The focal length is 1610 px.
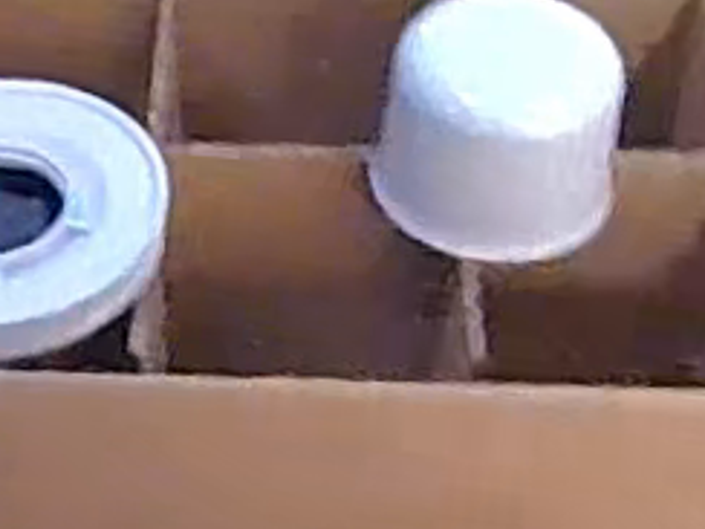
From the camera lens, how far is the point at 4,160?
1.867 ft

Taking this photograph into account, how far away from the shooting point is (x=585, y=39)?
0.567m

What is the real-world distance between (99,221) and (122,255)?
1.6 centimetres

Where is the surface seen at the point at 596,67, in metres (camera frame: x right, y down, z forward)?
(0.082, -0.067, 0.564)

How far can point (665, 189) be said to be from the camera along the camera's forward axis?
0.618 meters

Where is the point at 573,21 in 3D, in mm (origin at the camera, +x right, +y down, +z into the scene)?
(75, -83, 569)

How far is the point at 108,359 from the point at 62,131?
0.295 ft

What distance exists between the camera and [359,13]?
2.235 feet

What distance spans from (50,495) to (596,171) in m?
0.262

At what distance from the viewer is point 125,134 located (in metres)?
0.577

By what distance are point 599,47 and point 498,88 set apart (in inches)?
1.52

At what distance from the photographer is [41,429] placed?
0.662m

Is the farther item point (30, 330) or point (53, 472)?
point (53, 472)

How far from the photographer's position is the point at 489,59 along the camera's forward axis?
1.843ft

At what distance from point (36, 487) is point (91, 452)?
2.8cm

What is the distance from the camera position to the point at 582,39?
0.567 meters

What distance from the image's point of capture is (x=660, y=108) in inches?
28.60

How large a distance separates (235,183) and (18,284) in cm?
14.8

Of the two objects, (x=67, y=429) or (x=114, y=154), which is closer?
(x=114, y=154)

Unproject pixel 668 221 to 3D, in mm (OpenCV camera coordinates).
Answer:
(117, -16, 621)
